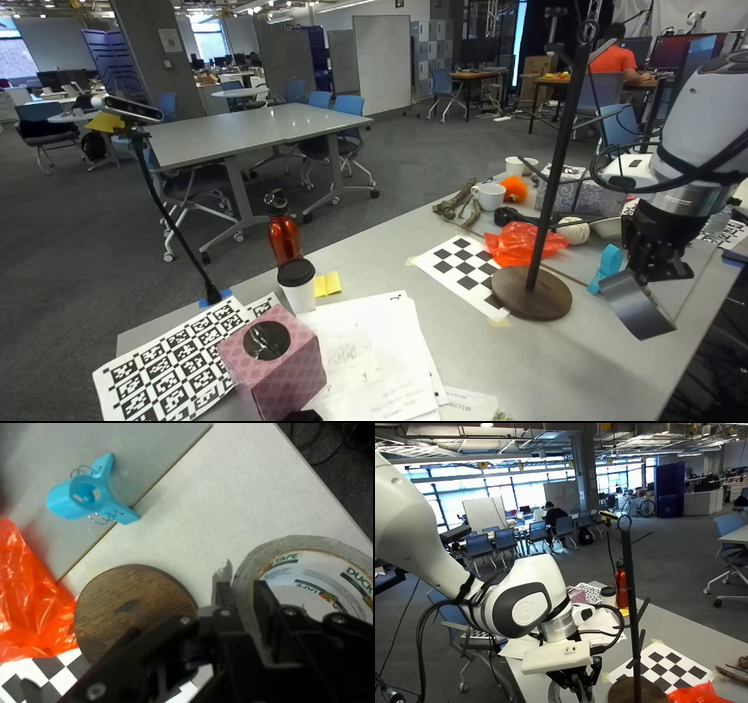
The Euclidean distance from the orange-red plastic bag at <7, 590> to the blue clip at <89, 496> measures 0.215 m.
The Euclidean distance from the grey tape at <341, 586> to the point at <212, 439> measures 0.191 m.
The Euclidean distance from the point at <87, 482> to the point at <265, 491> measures 0.172 m.
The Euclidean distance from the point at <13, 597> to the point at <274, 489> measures 0.345 m.
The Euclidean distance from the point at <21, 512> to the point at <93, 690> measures 0.346 m.
